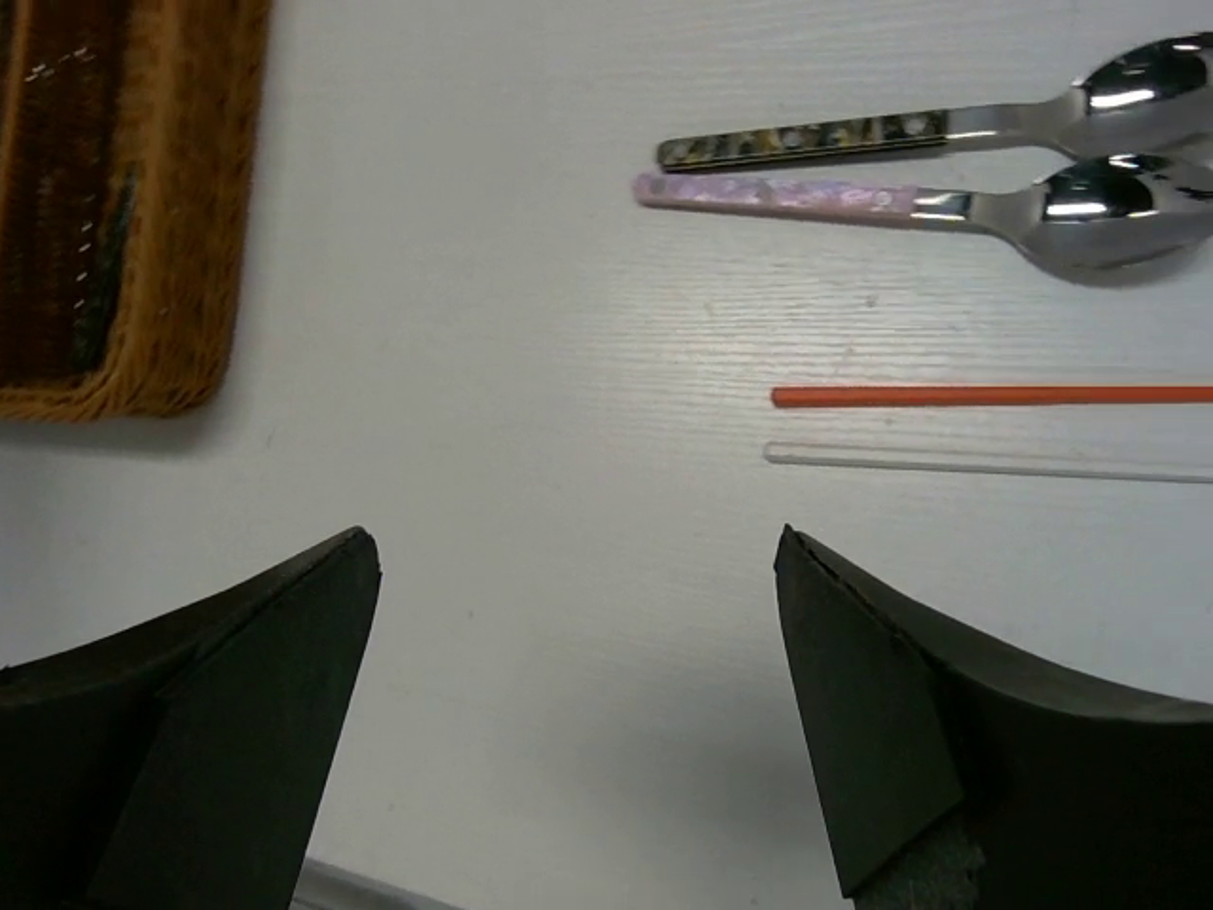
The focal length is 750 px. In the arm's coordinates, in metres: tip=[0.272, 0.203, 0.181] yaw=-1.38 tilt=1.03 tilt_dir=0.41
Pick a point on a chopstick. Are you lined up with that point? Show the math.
Chopstick: at (789, 397)
Spot straight below the gripper: (727, 547)
Gap right in the picture ≈ 0.026 m
Gap up in the picture ≈ 0.060 m
Picture right, in the arm's axes = (cos(yaw), sin(yaw)) = (cos(-1.38), sin(-1.38)) = (0.190, -0.982)
Picture up, in the arm's axes = (-sin(yaw), cos(yaw)) = (0.982, 0.190)
Move = gap right * picture right + gap up * picture up = 0.026 * (0.190, -0.982) + 0.060 * (0.982, 0.190) = (0.064, -0.014) m
Target = tip + move = (0.272, 0.203) + (0.064, -0.014) = (0.336, 0.189) m
Distance to move = sqrt(0.064^2 + (-0.014)^2) = 0.066 m
Lined up (within 0.02 m)? 0.066 >= 0.02, so no
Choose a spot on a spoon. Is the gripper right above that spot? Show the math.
Spoon: at (1147, 103)
Spot straight below the gripper: (727, 547)
Gap right in the picture ≈ 0.147 m
Gap up in the picture ≈ 0.148 m
Picture right, in the arm's axes = (cos(yaw), sin(yaw)) = (cos(-1.38), sin(-1.38)) = (0.190, -0.982)
Picture up, in the arm's axes = (-sin(yaw), cos(yaw)) = (0.982, 0.190)
Move = gap right * picture right + gap up * picture up = 0.147 * (0.190, -0.982) + 0.148 * (0.982, 0.190) = (0.173, -0.116) m
Target = tip + move = (0.272, 0.203) + (0.173, -0.116) = (0.445, 0.087) m
Distance to move = sqrt(0.173^2 + (-0.116)^2) = 0.208 m
Lined up (within 0.02 m)? 0.208 >= 0.02, so no
